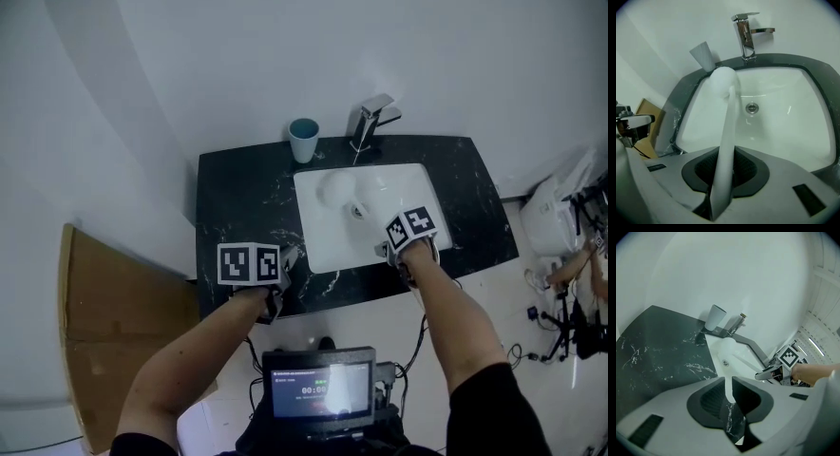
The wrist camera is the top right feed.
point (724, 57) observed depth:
276 millimeters.
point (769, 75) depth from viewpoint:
182 millimeters.
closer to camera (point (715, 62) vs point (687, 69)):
Point (715, 62).
